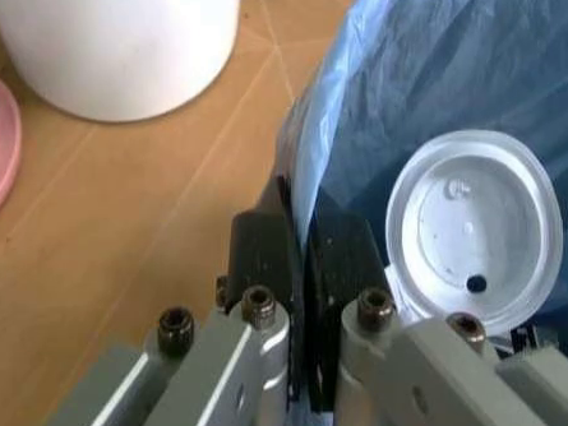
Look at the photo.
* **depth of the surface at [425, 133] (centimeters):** 22.7
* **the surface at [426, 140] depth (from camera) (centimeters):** 23.1
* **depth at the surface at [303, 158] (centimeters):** 11.6
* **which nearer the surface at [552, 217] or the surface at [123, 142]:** surface at [552, 217]
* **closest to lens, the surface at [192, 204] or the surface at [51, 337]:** surface at [51, 337]
